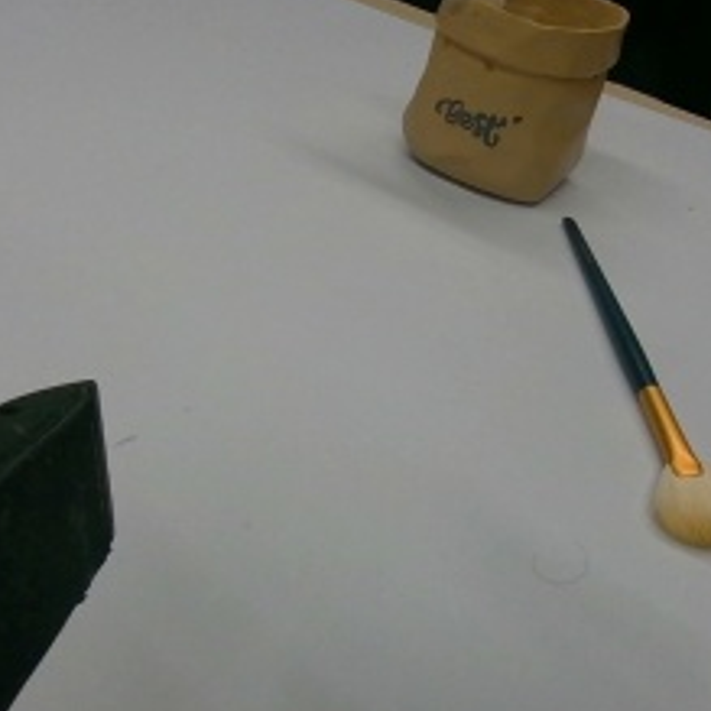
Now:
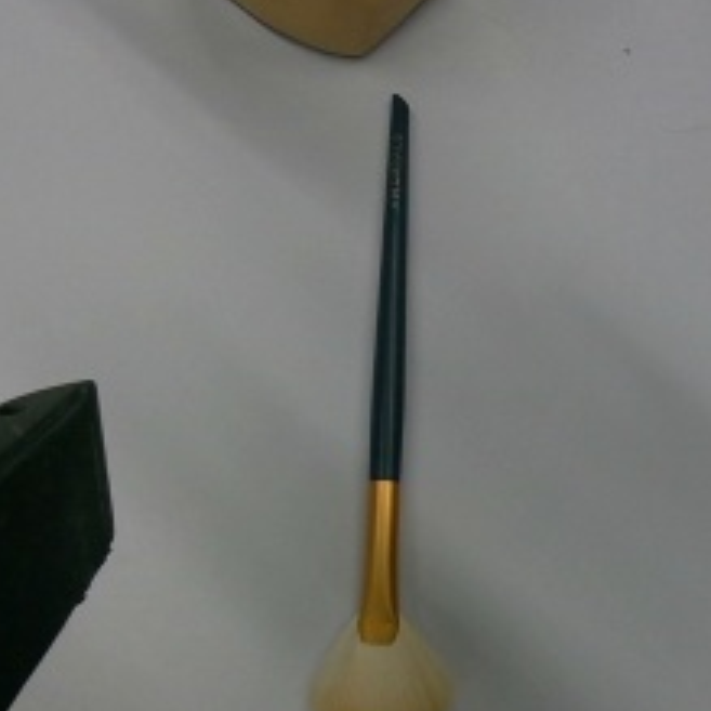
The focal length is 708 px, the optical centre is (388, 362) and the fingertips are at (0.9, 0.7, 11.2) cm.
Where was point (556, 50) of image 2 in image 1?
[648, 206]
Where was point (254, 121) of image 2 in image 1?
[478, 229]
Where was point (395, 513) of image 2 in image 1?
[665, 403]
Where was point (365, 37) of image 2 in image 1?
[539, 190]
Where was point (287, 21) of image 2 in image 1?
[489, 179]
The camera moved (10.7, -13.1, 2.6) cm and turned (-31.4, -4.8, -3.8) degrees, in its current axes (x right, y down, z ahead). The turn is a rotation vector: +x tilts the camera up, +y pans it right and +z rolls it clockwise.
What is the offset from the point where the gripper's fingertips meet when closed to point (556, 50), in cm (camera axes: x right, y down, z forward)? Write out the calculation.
In image 1: (648, 206)
Lens distortion: small
With the camera's turn undone = (648, 206) rotated by (31.4, 4.8, 3.8) degrees = (856, -307)
Parallax in y = -307 - 50 = -357 px
Pixels from centre = -307 - 362 = -669 px
Depth = (focal length * move down - pixels from centre * move ahead) / parallax = (708 * (-13.1) - (-669) * 2.6) / (-357) = (-9274.8 - (-1739.4)) / (-357) = -7535.4 / (-357) = 21.1 cm
Right of the camera = (x - centre x) * depth / focal length = (556 - 388) * 21.1 / 708 = 5.0 cm
Down from the camera = (y - centre y) * depth / focal length = (50 - 362) * 21.1 / 708 = -9.3 cm
Offset = (right, down, depth) - fingertips = (5.0, -9.3, 21.1) - (0.9, 0.7, 11.2) = (4.1, -10.0, 9.9) cm
Between the fingers? no
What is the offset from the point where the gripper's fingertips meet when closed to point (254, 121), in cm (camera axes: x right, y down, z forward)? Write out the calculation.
In image 1: (478, 229)
Lens distortion: small
With the camera's turn undone = (478, 229) rotated by (31.4, 4.8, 3.8) degrees = (608, -272)
Parallax in y = -272 - 121 = -393 px
Pixels from centre = -272 - 362 = -634 px
Depth = (focal length * move down - pixels from centre * move ahead) / parallax = (708 * (-13.1) - (-634) * 2.6) / (-393) = (-9274.8 - (-1648.4)) / (-393) = -7626.4 / (-393) = 19.4 cm
Right of the camera = (x - centre x) * depth / focal length = (254 - 388) * 19.4 / 708 = -3.7 cm
Down from the camera = (y - centre y) * depth / focal length = (121 - 362) * 19.4 / 708 = -6.6 cm
Offset = (right, down, depth) - fingertips = (-3.7, -6.6, 19.4) - (0.9, 0.7, 11.2) = (-4.6, -7.3, 8.2) cm
Between the fingers? no
